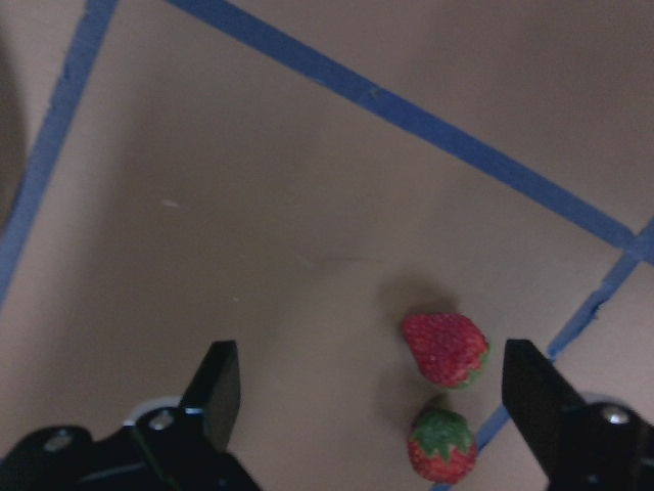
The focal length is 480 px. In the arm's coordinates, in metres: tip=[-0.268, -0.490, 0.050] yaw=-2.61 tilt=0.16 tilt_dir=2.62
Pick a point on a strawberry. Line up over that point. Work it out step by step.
Strawberry: pixel (448, 347)
Going straight down, the gripper lands at: (354, 291)
Offset right in the picture ≈ 0.036 m
Offset up in the picture ≈ -0.016 m
Picture right, in the arm's axes = (cos(yaw), sin(yaw)) = (cos(-2.61), sin(-2.61)) = (-0.862, -0.507)
Picture up, in the arm's axes = (-sin(yaw), cos(yaw)) = (0.507, -0.862)
Move = offset right × picture right + offset up × picture up = 0.036 × (-0.862, -0.507) + (-0.016) × (0.507, -0.862) = (-0.039, -0.004) m
New position = tip + move = (-0.268, -0.490) + (-0.039, -0.004) = (-0.307, -0.494) m
Distance to move = √((-0.039)² + (-0.004)²) = 0.039 m
Already lined up (within 0.02 m)? 0.039 ≥ 0.02, so no
